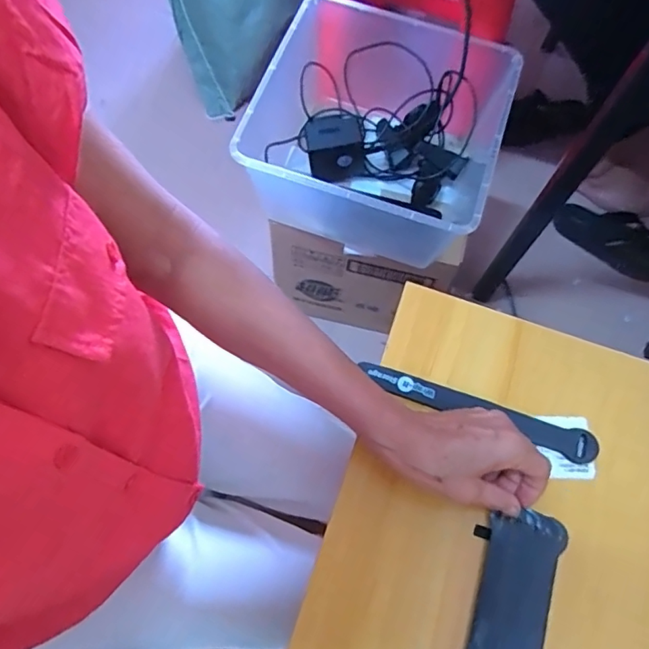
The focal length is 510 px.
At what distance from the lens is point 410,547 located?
15.49 inches

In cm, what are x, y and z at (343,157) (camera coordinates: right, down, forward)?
(2.6, -22.8, 71.3)

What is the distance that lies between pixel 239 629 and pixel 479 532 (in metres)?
0.23

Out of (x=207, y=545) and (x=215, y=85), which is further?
(x=215, y=85)

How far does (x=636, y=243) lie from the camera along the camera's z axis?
1.07m

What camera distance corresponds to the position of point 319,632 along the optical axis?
38.0 centimetres

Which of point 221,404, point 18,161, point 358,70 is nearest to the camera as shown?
point 18,161

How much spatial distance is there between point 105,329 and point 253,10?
1131mm

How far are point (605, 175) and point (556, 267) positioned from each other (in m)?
0.22

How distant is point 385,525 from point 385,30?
0.63 meters

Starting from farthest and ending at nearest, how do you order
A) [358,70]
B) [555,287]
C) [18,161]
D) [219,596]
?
[555,287] > [358,70] > [219,596] > [18,161]

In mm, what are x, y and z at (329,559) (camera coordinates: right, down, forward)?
(4, 190, 407)

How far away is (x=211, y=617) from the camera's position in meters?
0.43

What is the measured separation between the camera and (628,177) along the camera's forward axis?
1.07 meters

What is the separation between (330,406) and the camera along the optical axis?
14.22 inches

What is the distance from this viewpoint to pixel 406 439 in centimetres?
34.2

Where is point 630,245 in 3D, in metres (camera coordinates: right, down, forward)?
(0.641, -0.164, 1.077)

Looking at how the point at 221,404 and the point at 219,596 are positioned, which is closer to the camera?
the point at 219,596

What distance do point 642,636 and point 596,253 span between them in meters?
0.89

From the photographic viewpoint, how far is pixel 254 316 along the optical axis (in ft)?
1.13

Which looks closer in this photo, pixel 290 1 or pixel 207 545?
pixel 207 545

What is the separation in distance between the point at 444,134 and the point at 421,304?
44.4cm

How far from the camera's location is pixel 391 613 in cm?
37.6
